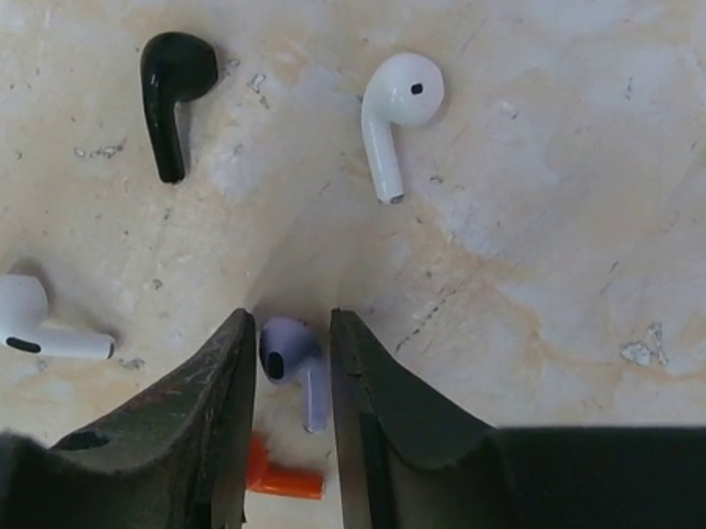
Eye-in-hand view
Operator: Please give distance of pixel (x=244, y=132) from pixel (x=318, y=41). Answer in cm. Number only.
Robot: 2.6
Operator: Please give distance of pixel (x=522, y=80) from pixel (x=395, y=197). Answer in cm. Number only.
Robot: 3.8
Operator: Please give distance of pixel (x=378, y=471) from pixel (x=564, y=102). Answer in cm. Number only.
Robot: 10.1
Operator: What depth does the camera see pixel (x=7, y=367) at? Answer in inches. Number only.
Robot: 6.0
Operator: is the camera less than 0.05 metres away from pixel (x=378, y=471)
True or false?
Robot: False
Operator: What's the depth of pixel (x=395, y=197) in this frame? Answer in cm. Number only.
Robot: 14.0
